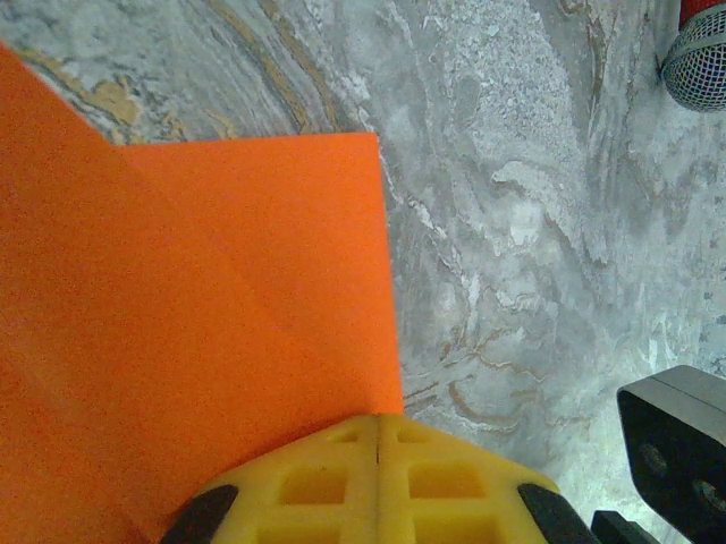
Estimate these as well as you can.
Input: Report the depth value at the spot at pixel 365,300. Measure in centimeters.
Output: Roughly 9 cm.
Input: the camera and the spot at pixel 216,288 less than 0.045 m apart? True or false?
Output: False.
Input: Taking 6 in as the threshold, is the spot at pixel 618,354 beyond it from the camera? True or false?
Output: True.
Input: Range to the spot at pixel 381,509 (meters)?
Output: Roughly 0.06 m.
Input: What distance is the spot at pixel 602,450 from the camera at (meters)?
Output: Roughly 0.24 m.
